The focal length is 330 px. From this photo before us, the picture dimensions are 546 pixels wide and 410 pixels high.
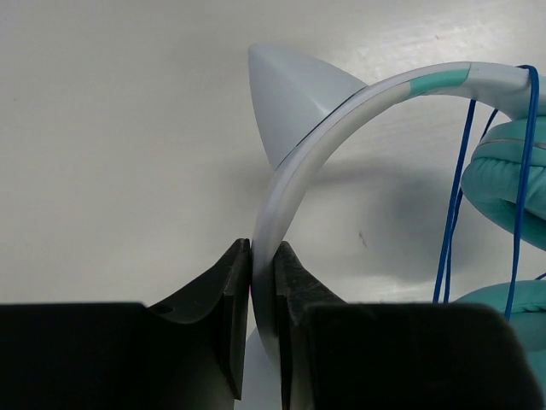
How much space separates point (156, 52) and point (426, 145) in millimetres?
226

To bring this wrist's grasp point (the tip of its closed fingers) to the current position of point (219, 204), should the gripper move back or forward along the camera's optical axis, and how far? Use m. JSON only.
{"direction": "forward", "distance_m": 0.128}

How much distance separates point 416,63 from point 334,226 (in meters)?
0.137

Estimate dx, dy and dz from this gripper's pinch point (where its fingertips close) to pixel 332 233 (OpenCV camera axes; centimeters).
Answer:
(5.2, 0.3, 12.0)

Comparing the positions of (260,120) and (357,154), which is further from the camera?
(357,154)

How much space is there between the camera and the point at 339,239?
269 millimetres

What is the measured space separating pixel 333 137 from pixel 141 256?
235mm

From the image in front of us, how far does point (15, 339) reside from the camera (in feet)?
0.104

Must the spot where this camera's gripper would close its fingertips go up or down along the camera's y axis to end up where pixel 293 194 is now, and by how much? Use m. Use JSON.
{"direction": "up", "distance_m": 0.022}

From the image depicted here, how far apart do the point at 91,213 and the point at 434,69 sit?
0.938 ft

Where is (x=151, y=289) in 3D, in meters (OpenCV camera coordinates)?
(-0.110, 0.071, 0.295)

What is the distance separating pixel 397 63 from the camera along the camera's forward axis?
0.811 ft

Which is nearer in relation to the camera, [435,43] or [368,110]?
[368,110]

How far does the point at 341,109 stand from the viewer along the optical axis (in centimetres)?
11.4

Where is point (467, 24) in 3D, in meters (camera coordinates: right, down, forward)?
(0.138, -0.134, 0.238)

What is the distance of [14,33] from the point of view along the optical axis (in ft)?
0.922

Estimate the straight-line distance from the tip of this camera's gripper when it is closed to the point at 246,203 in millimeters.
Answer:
128

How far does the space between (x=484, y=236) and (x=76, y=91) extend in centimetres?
35.3

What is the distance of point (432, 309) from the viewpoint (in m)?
0.033

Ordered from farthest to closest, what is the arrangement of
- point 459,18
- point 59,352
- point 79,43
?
point 79,43
point 459,18
point 59,352

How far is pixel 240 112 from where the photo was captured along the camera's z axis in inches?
10.48

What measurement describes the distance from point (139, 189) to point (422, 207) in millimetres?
233

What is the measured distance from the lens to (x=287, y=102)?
0.121m

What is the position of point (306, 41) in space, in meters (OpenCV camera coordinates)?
(0.024, -0.128, 0.253)

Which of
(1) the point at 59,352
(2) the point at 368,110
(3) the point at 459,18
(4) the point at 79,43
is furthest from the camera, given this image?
(4) the point at 79,43

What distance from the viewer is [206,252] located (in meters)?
0.284
